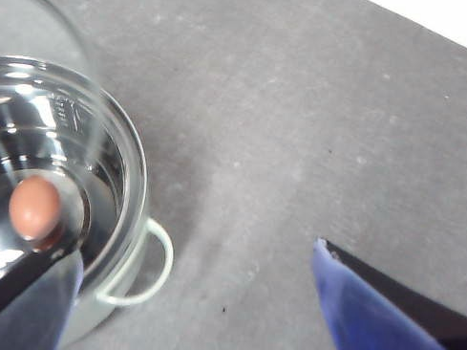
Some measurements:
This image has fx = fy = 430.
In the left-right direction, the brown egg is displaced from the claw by 141 mm left.
